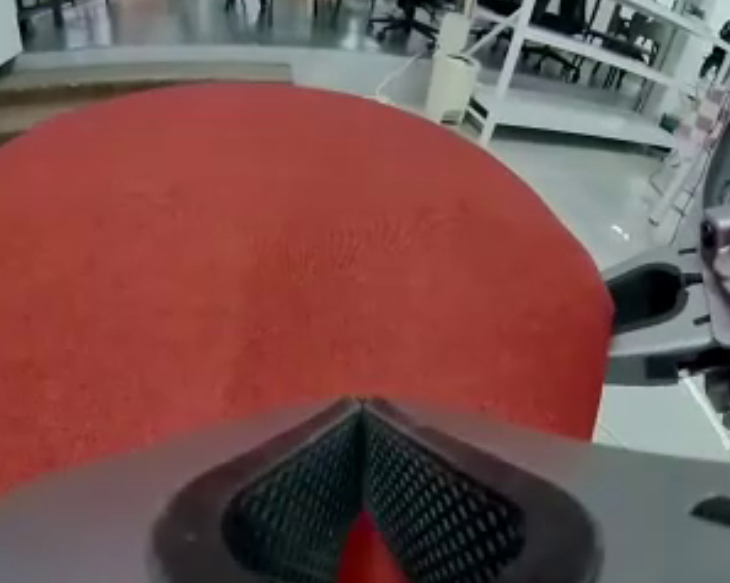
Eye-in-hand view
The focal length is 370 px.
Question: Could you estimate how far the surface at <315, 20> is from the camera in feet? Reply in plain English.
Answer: The camera is 8.0 feet from the surface at <315, 20>.

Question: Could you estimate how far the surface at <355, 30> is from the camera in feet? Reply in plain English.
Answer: The camera is 7.7 feet from the surface at <355, 30>.

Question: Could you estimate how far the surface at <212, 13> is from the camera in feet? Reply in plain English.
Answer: The camera is 7.6 feet from the surface at <212, 13>.

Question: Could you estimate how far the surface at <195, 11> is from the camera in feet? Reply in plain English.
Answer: The camera is 7.7 feet from the surface at <195, 11>.

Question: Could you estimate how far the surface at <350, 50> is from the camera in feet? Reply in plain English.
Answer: The camera is 6.3 feet from the surface at <350, 50>.

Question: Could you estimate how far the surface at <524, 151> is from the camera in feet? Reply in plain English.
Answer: The camera is 6.4 feet from the surface at <524, 151>.

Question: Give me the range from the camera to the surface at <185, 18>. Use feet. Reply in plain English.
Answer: 7.1 feet.

